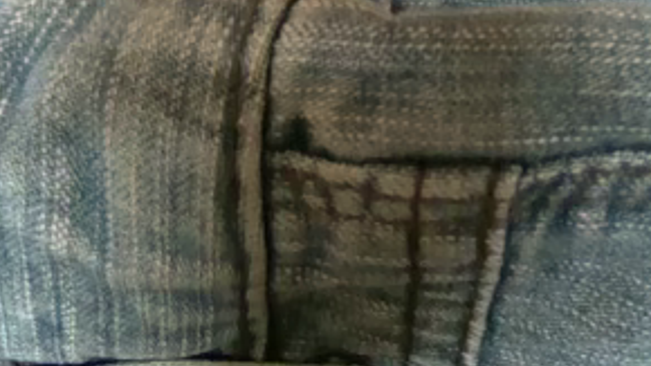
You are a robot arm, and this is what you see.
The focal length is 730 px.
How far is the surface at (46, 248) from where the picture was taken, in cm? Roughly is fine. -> About 9cm.
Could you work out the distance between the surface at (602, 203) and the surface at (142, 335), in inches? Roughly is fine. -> About 2in.
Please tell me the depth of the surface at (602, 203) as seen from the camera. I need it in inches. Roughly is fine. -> About 3in.
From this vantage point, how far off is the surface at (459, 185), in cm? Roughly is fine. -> About 8cm.
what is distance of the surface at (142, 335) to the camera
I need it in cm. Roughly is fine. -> About 10cm.
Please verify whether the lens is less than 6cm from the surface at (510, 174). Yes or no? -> No.
